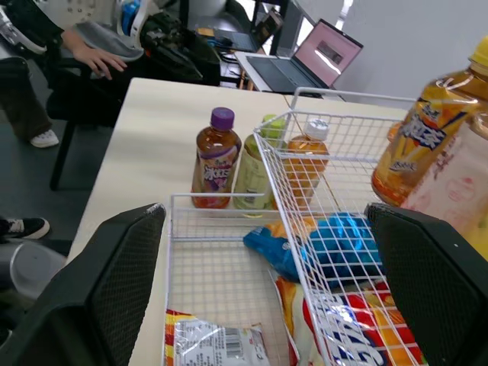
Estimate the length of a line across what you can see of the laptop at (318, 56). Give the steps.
Real size ~ 38.2 cm
Edges: (267, 83), (353, 39)
Size in pixels = sqrt((353 - 267)**2 + (83 - 39)**2) = 97 px
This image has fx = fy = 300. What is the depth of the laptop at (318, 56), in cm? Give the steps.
Distance from the camera = focal length * real size / size in pixels = 300 * 38.2 / 97 = 118.1 cm
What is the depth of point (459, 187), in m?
0.209
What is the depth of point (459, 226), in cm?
21.6
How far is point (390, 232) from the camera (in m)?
0.089
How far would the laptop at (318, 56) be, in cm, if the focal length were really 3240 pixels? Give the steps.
Distance from the camera = focal length * real size / size in pixels = 3240 * 38.2 / 97 = 1276.0 cm
